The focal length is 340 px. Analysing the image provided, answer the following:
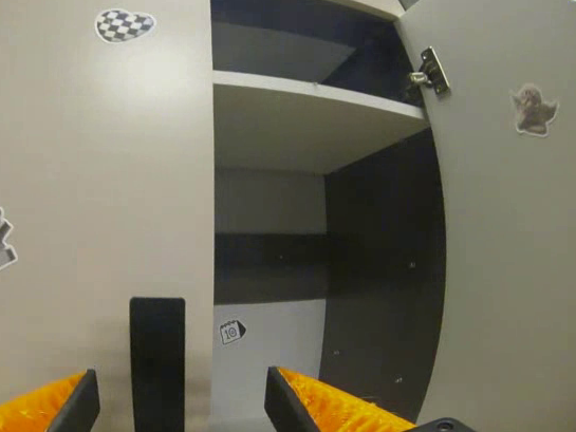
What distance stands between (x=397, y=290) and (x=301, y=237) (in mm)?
214

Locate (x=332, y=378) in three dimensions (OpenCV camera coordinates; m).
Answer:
(0.092, 0.303, 0.508)

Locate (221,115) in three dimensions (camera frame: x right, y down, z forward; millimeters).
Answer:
(-60, -111, 310)

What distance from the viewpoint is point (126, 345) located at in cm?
17.5

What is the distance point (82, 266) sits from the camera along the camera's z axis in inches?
6.74

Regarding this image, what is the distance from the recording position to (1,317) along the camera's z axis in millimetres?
143

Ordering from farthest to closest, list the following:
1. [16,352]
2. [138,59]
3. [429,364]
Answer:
[429,364]
[138,59]
[16,352]

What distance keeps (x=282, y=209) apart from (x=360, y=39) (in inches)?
12.72

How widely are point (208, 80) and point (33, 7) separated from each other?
181 millimetres

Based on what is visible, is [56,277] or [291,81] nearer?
[56,277]

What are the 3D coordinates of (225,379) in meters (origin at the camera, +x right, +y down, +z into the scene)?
(-0.086, 0.303, 0.486)

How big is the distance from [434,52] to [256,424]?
25.80 inches

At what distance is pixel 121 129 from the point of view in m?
0.192

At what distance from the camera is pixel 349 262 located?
0.507 metres

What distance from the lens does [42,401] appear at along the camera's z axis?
83 millimetres

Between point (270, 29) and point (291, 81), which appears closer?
point (291, 81)

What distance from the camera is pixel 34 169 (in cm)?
16.5

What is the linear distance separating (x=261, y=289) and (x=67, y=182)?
1.300ft

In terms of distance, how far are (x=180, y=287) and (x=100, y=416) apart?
0.117 meters

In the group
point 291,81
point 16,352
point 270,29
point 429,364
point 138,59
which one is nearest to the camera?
point 16,352

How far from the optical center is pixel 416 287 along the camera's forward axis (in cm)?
36.0

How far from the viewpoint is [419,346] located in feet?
1.106

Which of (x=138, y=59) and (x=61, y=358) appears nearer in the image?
(x=61, y=358)
